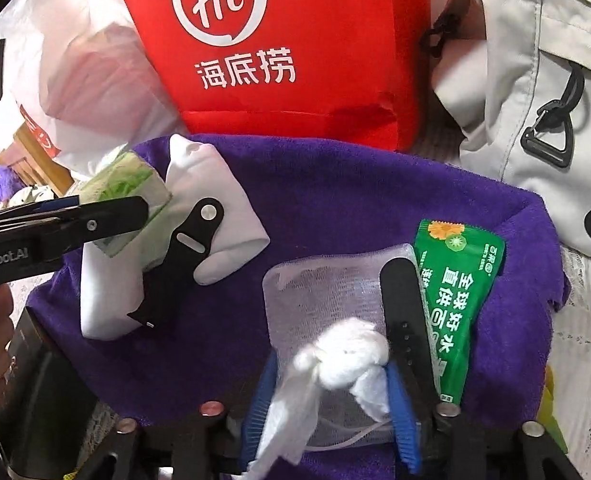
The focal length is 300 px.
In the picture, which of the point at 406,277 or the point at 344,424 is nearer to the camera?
the point at 344,424

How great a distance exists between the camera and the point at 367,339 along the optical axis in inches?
4.06

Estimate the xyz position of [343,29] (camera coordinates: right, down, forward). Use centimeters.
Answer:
(2.2, -12.3, 13.7)

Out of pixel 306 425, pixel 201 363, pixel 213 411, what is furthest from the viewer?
pixel 201 363

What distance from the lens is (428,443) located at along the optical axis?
2.27 inches

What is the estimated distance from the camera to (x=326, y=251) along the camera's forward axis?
182 mm

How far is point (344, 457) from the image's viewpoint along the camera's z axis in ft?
0.354

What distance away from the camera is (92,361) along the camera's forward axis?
13.8 centimetres

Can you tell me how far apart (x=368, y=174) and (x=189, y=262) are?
0.130 meters

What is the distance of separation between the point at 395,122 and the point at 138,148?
0.794 ft

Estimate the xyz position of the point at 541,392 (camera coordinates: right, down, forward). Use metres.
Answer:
(0.105, 0.063, 0.080)

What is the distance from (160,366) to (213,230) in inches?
3.71

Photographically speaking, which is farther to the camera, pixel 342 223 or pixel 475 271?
pixel 342 223

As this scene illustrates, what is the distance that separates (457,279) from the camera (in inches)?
5.31

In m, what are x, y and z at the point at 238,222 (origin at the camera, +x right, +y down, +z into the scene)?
(-0.037, -0.012, 0.190)

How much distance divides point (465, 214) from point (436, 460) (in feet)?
0.476

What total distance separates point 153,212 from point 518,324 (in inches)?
7.78

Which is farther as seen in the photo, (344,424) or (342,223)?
(342,223)

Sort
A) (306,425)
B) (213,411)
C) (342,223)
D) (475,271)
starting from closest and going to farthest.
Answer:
1. (213,411)
2. (306,425)
3. (475,271)
4. (342,223)

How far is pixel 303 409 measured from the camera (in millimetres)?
104

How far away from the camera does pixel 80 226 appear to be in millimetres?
113

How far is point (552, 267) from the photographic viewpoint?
0.109 meters

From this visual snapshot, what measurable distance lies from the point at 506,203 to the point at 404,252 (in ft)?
0.237
